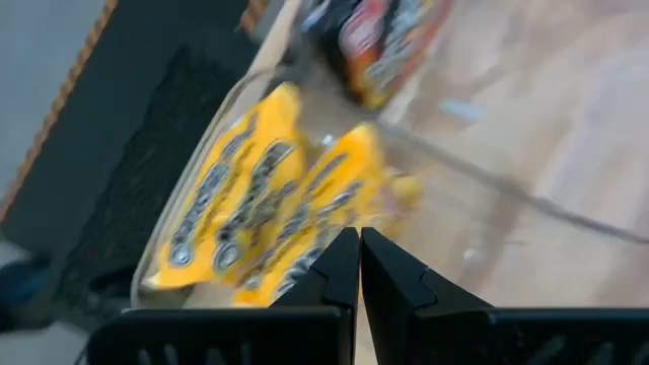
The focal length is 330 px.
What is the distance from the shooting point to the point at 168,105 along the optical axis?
0.56 m

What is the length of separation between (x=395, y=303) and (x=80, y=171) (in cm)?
130.3

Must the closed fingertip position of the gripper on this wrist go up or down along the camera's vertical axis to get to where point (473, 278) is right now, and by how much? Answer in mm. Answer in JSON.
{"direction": "down", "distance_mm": 61}

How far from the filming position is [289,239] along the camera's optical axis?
0.652 ft

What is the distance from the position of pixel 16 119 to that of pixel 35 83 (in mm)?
143

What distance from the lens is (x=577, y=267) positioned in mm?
278

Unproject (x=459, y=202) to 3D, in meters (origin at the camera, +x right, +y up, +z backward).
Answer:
(0.114, -0.015, -0.283)

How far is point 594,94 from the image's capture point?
0.28 m

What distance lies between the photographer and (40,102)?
1.15 metres

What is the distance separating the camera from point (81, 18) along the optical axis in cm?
115.2

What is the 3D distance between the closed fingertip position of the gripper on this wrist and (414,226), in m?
0.19

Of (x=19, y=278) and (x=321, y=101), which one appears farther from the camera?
(x=19, y=278)

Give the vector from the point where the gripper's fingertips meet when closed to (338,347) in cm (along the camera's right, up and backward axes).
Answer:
(-0.9, 0.1, 7.3)

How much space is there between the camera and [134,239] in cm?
56.7

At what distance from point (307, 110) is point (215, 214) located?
13.6 cm

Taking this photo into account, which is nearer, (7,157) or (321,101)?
(321,101)

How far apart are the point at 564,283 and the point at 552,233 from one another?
43mm

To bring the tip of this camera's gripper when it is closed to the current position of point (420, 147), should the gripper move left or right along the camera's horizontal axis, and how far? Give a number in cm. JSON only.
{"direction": "right", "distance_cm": 7.1}

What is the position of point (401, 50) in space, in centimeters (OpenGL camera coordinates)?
(5.0, 9.2, -22.4)

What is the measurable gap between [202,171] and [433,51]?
22.1 cm

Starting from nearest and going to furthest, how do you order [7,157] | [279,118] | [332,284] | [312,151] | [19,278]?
[332,284]
[279,118]
[312,151]
[19,278]
[7,157]

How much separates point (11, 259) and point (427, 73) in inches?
58.36

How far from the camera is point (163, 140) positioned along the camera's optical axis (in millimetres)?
560

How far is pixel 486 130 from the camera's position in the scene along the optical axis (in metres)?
0.28

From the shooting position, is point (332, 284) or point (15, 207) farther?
point (15, 207)

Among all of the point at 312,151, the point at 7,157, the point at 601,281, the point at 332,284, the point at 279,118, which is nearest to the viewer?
the point at 332,284

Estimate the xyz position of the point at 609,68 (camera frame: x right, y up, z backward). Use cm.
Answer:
(24.6, 10.1, -28.2)
